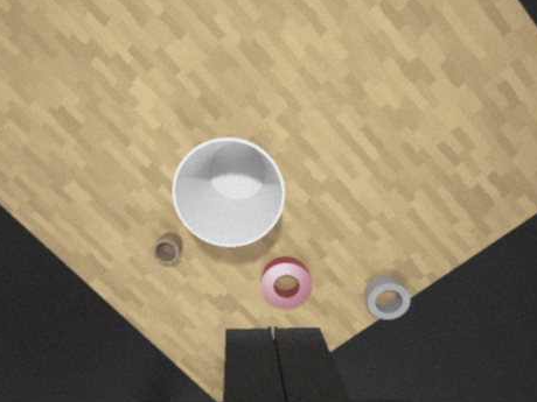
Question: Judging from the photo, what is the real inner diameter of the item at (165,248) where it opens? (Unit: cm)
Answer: 2.5 centimetres

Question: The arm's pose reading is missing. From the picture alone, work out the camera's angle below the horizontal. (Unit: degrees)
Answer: 74°

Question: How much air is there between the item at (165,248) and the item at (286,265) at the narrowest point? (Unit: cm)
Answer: 10.5 centimetres

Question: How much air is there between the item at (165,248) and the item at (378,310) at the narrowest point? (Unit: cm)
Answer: 23.3 centimetres

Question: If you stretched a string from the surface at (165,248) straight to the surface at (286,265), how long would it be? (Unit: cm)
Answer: 15.1 centimetres

